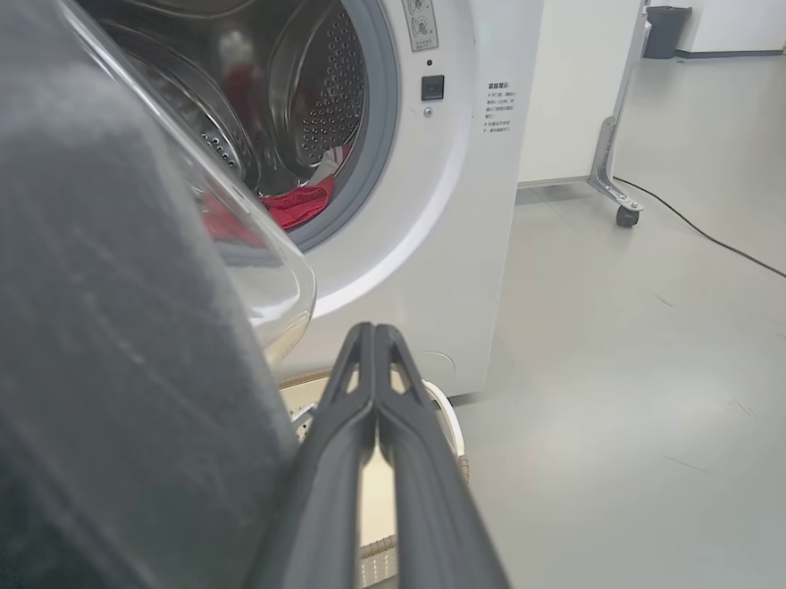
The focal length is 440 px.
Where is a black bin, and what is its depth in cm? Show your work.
Location: (665, 30)
Edges: (664, 58), (669, 6)
Size in pixels = √((669 − 664)² + (58 − 6)²) = 52 px
True size ≈ 24.2 cm
Distance = focal length × true size / size in pixels = 440 × 24.2 / 52 = 204.8 cm
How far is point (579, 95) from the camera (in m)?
1.00
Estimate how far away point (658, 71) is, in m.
2.12
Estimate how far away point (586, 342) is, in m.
0.81
